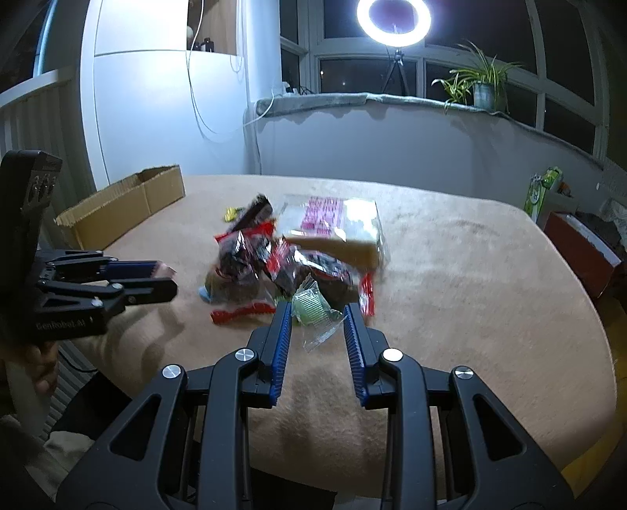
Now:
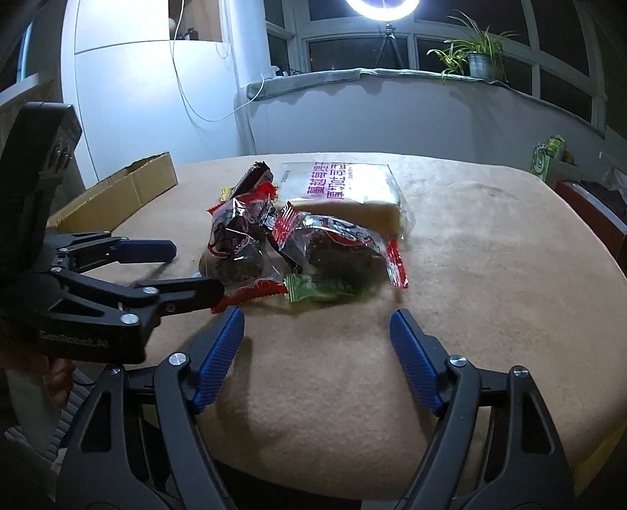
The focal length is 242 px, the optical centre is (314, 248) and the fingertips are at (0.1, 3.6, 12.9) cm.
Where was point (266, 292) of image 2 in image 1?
[260, 311]
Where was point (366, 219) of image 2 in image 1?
[348, 254]
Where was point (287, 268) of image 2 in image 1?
[277, 292]
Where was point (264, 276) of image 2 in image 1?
[259, 299]
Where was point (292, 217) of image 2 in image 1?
[284, 250]
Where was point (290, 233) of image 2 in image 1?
[282, 265]
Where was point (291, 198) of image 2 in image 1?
[286, 230]
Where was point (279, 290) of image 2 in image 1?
[271, 311]
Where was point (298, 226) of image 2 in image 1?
[288, 260]
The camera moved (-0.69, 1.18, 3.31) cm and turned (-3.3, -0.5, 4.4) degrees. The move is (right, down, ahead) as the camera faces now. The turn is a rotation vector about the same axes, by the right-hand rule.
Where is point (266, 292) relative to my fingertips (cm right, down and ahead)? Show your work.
In image 1: (260, 311)
Lens distortion: small
Without the rotation = (260, 311) rotated by (3.3, 0.5, -4.4) degrees = (267, 300)
Parallax in y = 300 - 292 = 8 px, too small to triangulate
Depth ≈ 13.2 cm
Right of the camera = (x - centre x) * depth / focal length = (266 - 314) * 13.2 / 242 = -2.6 cm
Down from the camera = (y - centre y) * depth / focal length = (292 - 248) * 13.2 / 242 = 2.4 cm
Offset = (right, down, depth) - fingertips = (-2.6, 2.4, 13.2) - (0.1, 3.6, 12.9) = (-2.7, -1.2, 0.3) cm
Is that point where the fingertips would close? maybe
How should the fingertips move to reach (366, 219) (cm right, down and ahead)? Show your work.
In image 1: (348, 254)
Lens distortion: small
Without the rotation = (348, 254) rotated by (3.3, 0.5, -4.4) degrees = (350, 237)
Parallax in y = 237 - 219 = 18 px
Pixels from centre = 237 - 248 = -11 px
Depth = (focal length * move down - pixels from centre * move ahead) / parallax = (242 * 1.18 - (-11) * 3.31) / 18 = (285.56 - (-36.41)) / 18 = 321.97 / 18 = 17.9 cm
Right of the camera = (x - centre x) * depth / focal length = (366 - 314) * 17.9 / 242 = 3.8 cm
Down from the camera = (y - centre y) * depth / focal length = (219 - 248) * 17.9 / 242 = -2.1 cm
Offset = (right, down, depth) - fingertips = (3.8, -2.1, 17.9) - (0.1, 3.6, 12.9) = (3.7, -5.7, 5.0) cm
Is that point where the fingertips would close? no
